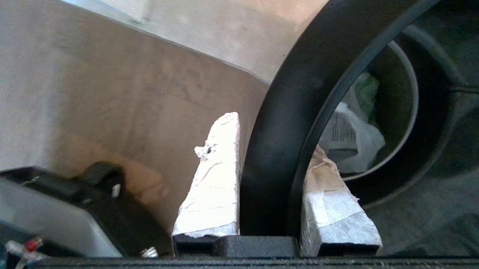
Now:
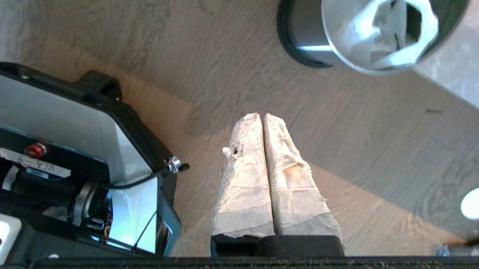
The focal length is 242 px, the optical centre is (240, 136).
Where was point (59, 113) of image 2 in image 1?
[50, 212]
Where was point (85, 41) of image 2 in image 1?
[98, 135]
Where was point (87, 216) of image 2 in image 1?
out of view
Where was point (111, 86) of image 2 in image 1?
[112, 174]
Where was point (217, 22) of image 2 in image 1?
[202, 109]
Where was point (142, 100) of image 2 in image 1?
[144, 182]
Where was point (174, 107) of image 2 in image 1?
[171, 187]
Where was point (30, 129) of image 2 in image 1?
[30, 225]
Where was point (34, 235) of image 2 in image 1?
out of view
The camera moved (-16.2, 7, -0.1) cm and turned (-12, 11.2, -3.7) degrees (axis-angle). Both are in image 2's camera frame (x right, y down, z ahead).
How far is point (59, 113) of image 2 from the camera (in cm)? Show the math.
In image 1: (50, 212)
Lens distortion: small
Without the rotation = (50, 212) rotated by (12, -11.2, 3.7) degrees = (-34, 153)
Parallax in x = -34 - 59 = -93 px
Pixels from centre = -34 - 240 = -274 px
Depth = (focal length · move right - pixels from centre · move ahead) / parallax = (242 · (-16.2) - (-274) · (-0.1)) / (-93) = (-3920.4 - 27.4) / (-93) = -3947.8 / (-93) = 42.4 cm
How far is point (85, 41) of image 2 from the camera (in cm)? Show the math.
In image 1: (98, 135)
Lens distortion: small
Without the rotation = (98, 135) rotated by (12, -11.2, 3.7) degrees = (21, 66)
Parallax in x = 21 - 85 = -64 px
Pixels from centre = 21 - 240 = -219 px
Depth = (focal length · move right - pixels from centre · move ahead) / parallax = (242 · (-16.2) - (-219) · (-0.1)) / (-64) = (-3920.4 - 21.9) / (-64) = -3942.3 / (-64) = 61.6 cm
